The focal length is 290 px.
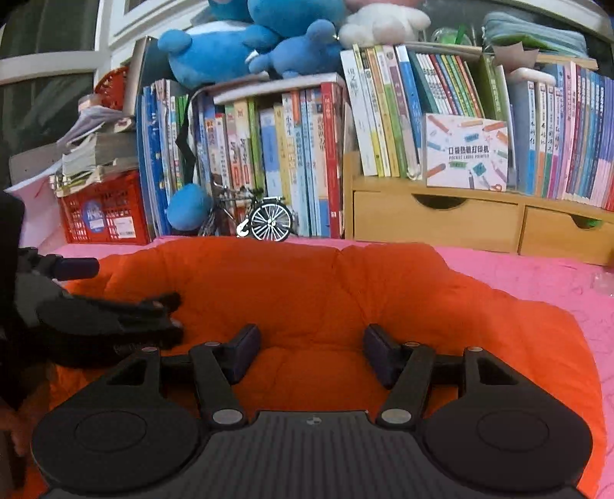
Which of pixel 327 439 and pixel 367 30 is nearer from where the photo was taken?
pixel 327 439

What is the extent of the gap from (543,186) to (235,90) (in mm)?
472

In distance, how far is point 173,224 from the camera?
41.6 centimetres

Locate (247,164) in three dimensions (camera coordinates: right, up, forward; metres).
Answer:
(-0.104, 0.160, 0.423)

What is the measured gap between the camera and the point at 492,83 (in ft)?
0.963

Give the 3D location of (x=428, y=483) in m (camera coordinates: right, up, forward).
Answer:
(0.020, -0.037, 0.036)

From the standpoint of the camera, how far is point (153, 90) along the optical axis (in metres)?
0.356

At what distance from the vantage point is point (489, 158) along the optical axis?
0.965ft

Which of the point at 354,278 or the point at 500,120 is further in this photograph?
the point at 500,120

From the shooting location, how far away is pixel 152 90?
354 millimetres

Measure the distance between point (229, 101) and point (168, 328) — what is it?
375mm

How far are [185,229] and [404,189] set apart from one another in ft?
1.101

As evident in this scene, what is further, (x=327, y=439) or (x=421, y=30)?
(x=421, y=30)

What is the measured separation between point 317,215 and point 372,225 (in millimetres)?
97

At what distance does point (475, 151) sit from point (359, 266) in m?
0.265

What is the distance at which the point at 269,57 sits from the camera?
13.78 inches

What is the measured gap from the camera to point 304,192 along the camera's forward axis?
0.422 m

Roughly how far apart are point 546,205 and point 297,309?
1.200 ft

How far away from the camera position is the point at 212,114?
39.5cm

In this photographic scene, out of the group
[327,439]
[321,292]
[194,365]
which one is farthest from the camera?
[321,292]

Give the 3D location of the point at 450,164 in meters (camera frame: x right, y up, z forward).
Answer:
(0.169, 0.126, 0.312)

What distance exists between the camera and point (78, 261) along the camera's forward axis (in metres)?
0.183

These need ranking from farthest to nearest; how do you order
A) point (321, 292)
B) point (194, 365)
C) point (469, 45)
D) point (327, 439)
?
point (469, 45) > point (321, 292) > point (194, 365) > point (327, 439)
